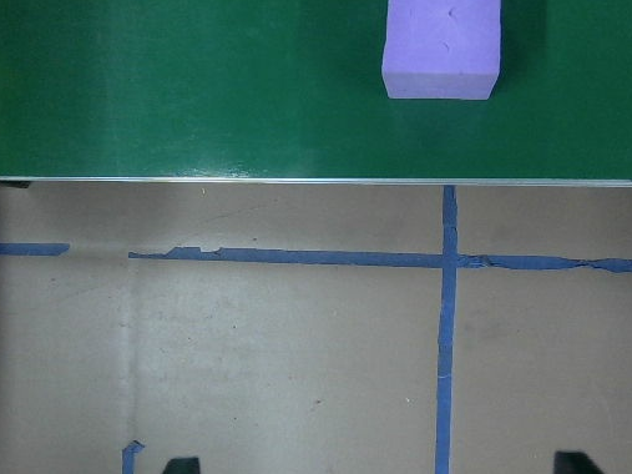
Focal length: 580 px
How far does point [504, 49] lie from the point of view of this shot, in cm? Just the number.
34.2
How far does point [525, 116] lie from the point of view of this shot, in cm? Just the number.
34.0
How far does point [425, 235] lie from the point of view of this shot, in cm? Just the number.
42.5
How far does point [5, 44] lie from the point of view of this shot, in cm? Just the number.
40.2
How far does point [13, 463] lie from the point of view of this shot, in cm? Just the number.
48.5
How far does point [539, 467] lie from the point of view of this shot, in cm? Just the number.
41.0
